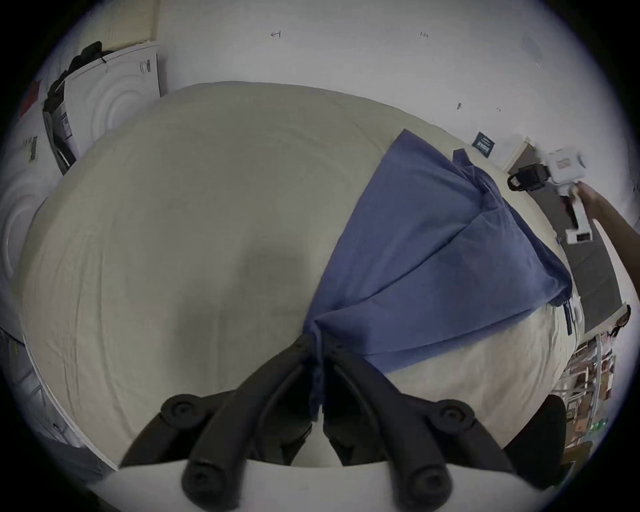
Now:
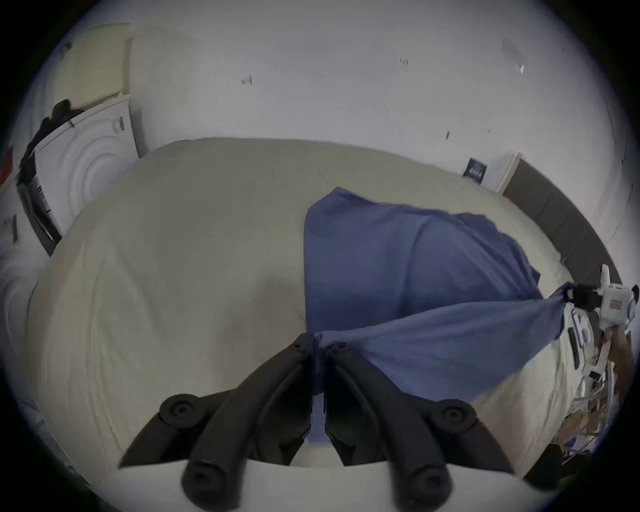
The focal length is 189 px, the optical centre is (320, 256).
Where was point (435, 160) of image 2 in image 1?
[444, 126]
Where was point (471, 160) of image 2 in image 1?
[480, 134]
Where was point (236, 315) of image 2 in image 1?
[277, 153]
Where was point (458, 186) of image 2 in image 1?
[464, 148]
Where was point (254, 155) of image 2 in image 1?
[281, 90]
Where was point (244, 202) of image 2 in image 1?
[279, 109]
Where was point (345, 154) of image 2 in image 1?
[362, 102]
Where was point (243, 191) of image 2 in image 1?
[277, 104]
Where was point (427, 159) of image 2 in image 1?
[437, 124]
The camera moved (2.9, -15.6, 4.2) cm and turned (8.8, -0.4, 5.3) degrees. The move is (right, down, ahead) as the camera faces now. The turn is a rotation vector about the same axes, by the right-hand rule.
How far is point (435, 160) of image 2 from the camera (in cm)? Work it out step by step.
Match in image 1: (444, 126)
Lens distortion: too large to triangulate
Estimated depth ≈ 80.2 cm
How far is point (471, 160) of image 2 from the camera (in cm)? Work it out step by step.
Match in image 1: (480, 134)
Lens distortion: too large to triangulate
Estimated depth ≈ 77.0 cm
